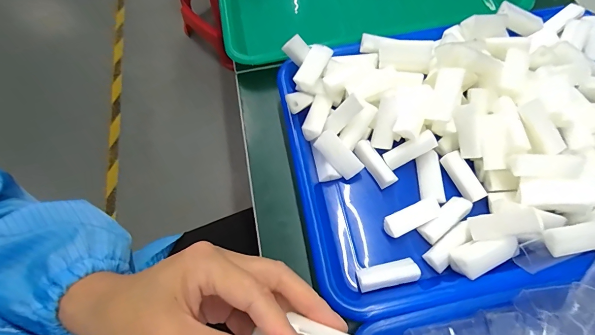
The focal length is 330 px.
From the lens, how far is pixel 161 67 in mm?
1262

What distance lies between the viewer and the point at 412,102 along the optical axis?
0.294m

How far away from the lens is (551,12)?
34.5 cm

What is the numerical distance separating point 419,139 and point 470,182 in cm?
5.9

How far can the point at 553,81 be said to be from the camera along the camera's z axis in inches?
11.41

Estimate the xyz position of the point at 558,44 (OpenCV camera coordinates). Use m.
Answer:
(0.249, -0.117, 0.319)

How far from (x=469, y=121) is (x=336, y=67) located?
125 mm

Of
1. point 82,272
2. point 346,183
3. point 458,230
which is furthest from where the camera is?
point 346,183

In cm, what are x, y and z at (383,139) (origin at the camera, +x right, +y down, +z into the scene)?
(7.8, -2.5, 30.1)

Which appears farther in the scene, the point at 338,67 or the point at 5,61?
the point at 5,61

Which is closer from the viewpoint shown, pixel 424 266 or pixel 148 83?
pixel 424 266

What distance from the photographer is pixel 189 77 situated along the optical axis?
1.220 metres

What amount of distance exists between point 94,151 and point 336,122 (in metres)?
1.061

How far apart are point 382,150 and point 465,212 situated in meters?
0.085

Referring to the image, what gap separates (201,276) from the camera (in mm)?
192

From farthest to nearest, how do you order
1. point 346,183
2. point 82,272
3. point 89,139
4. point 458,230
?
point 89,139 > point 346,183 > point 458,230 > point 82,272

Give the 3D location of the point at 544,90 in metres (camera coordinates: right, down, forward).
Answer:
(0.214, -0.066, 0.290)

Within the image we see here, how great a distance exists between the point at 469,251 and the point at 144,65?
132.2 centimetres

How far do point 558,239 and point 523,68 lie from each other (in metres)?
0.154

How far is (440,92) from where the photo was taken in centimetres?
28.3

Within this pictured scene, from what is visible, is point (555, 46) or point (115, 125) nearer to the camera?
point (555, 46)

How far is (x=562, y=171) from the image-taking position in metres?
0.254

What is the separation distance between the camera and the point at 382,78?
0.305m
